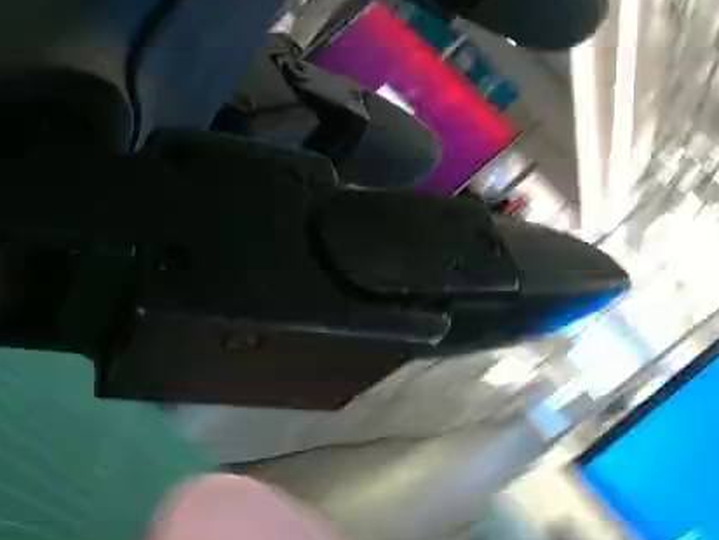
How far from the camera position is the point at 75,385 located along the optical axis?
1.420 ft

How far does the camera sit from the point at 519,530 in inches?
44.42

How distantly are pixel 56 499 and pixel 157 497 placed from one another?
85mm

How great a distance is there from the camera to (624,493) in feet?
3.612

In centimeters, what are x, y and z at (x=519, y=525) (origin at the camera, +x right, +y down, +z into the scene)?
(25.6, 40.9, 114.0)

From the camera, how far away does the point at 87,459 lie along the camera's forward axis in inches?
15.57

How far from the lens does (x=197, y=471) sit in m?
0.490

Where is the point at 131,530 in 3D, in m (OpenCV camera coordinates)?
(-0.128, 0.145, 0.385)

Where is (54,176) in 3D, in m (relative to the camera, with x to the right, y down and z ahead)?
(-0.027, -0.008, 0.059)

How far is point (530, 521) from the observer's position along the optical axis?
3.828 feet

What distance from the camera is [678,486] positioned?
3.597 ft

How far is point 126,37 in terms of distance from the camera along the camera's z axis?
6.2 cm

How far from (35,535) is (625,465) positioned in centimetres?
97.9

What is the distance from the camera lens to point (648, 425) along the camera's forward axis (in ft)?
3.624
